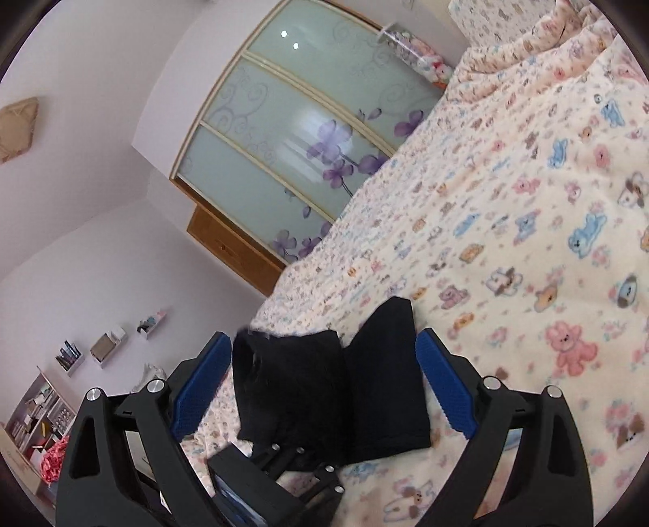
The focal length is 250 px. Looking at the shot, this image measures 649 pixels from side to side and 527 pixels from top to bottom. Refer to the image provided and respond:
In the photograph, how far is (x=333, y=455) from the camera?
197mm

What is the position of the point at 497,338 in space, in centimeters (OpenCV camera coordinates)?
(14.3, 6.1, 16.4)

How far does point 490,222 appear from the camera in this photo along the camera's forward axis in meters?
0.27

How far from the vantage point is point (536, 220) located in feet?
0.61

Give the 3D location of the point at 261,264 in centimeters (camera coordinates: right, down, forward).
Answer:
(-83.7, -0.3, 323.0)

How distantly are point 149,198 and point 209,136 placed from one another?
6.684ft

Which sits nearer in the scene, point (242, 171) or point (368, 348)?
point (368, 348)

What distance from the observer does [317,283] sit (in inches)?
34.58

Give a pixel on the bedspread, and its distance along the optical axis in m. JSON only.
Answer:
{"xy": [527, 243], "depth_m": 0.188}

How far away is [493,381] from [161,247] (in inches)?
147.92

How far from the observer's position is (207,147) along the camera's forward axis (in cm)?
221.0

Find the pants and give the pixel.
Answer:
(336, 389)

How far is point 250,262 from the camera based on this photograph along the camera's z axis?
11.074 feet

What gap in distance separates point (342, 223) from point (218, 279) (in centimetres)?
274.6

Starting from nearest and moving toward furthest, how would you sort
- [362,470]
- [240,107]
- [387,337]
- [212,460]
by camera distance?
[212,460] < [362,470] < [387,337] < [240,107]

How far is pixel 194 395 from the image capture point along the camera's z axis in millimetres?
73

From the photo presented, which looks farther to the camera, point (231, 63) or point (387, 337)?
point (231, 63)

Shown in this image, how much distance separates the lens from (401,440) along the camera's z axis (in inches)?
6.43

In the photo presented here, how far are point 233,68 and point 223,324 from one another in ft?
9.70
